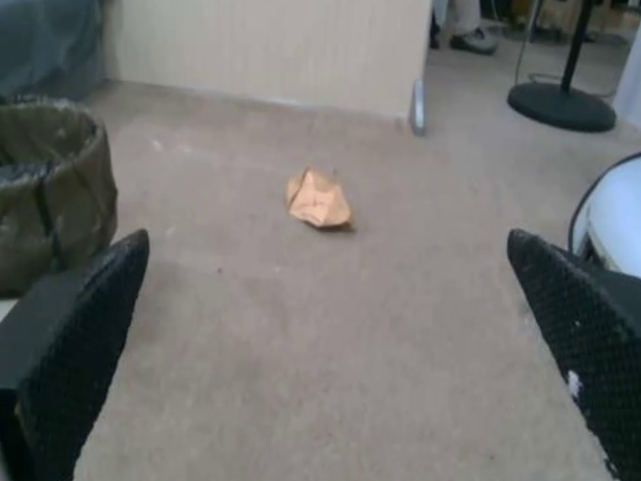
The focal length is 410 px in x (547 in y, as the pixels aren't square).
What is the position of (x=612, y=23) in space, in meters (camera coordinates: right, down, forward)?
(2.495, -1.393, 3.678)

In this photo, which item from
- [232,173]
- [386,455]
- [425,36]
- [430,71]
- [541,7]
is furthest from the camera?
[541,7]

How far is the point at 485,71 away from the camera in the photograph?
88.03 inches

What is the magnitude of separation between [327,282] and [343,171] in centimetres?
43.2

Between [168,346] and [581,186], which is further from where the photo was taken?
[581,186]

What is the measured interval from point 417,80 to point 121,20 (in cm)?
116.8

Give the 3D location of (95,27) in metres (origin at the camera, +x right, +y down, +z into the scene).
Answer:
(-0.845, -0.600, 1.482)

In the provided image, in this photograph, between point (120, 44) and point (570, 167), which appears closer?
point (570, 167)

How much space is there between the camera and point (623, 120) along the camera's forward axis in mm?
1853

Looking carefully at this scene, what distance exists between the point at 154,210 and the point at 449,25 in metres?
2.267

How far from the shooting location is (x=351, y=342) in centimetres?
70.5

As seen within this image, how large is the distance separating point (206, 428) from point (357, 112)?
1207mm

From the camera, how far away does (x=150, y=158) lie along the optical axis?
1.137 metres

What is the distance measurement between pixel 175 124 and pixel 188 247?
597 millimetres

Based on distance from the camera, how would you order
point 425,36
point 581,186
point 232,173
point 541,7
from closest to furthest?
point 232,173 → point 581,186 → point 425,36 → point 541,7

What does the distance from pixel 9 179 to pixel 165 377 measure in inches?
11.39

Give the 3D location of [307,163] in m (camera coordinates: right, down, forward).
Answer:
(-0.041, -0.168, 1.206)

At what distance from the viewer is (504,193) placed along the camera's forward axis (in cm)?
119.4

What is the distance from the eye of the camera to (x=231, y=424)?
0.565 meters

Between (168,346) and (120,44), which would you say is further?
(120,44)

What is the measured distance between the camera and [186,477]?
0.504 m

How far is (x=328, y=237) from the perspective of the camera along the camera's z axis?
0.939 m

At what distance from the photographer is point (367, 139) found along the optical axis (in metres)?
1.399
